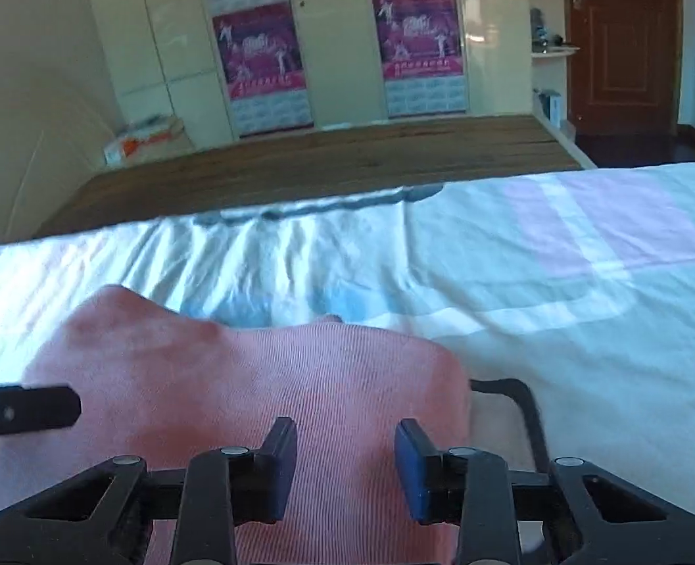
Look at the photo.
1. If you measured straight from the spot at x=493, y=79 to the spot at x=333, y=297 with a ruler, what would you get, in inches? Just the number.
87.5
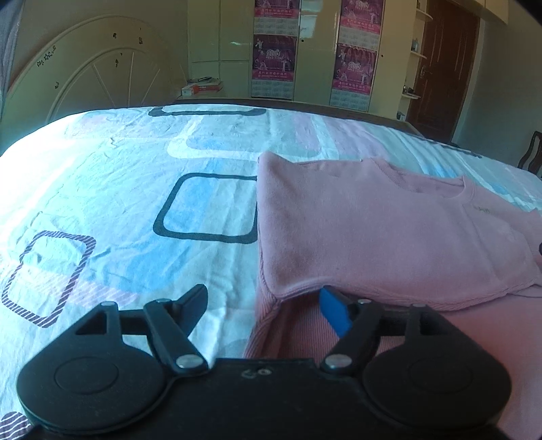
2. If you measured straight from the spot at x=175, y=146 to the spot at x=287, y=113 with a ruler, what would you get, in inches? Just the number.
9.5
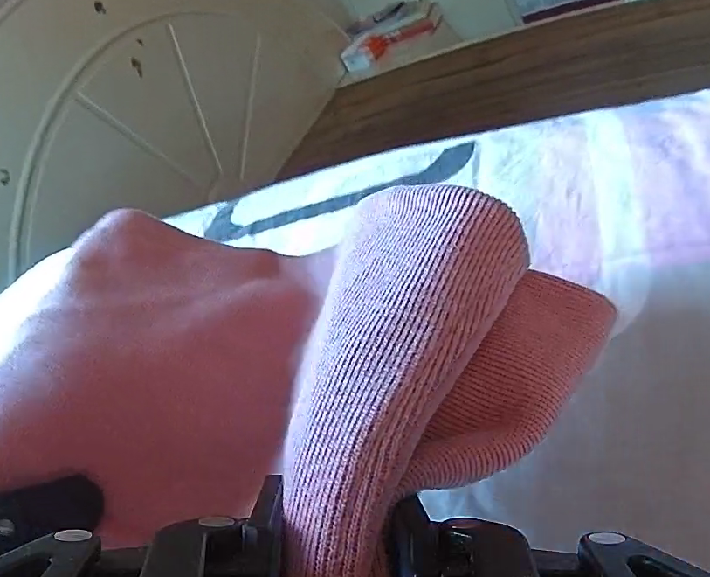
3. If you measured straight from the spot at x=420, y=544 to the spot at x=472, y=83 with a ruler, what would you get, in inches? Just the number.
65.2
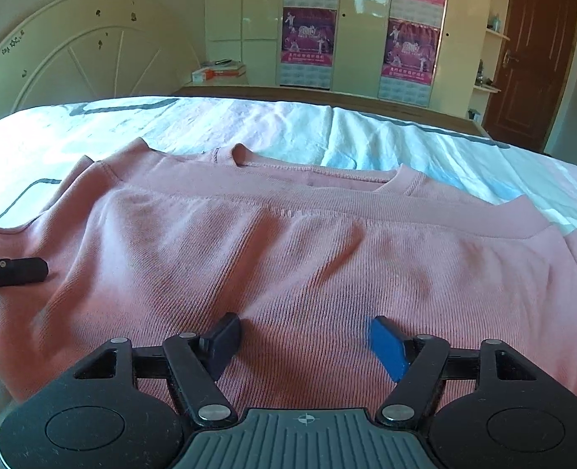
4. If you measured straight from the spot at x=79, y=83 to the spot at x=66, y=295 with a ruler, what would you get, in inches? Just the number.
52.5
